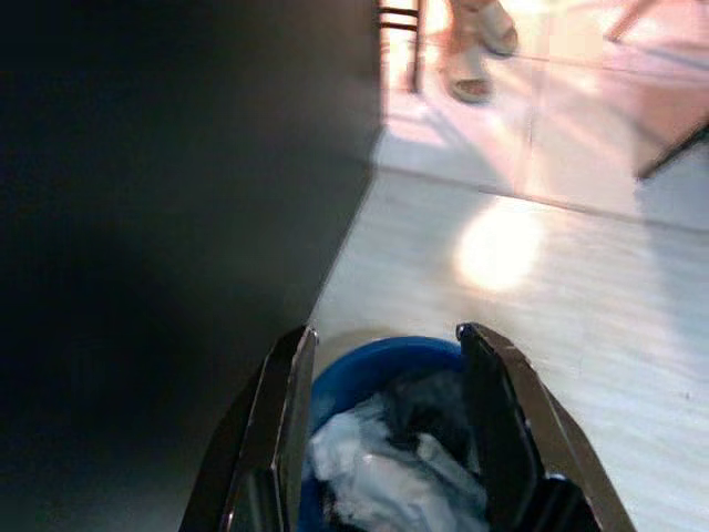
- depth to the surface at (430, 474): 57 cm.
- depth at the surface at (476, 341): 11 cm.
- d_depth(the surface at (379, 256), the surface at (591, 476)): 84 cm.
